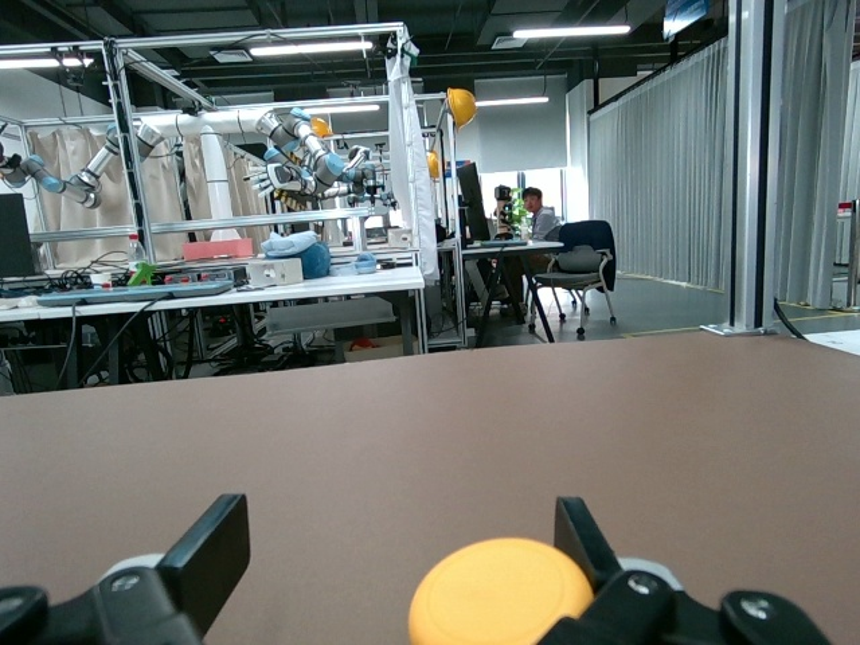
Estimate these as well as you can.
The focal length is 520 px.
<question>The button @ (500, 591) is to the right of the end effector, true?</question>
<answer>yes</answer>
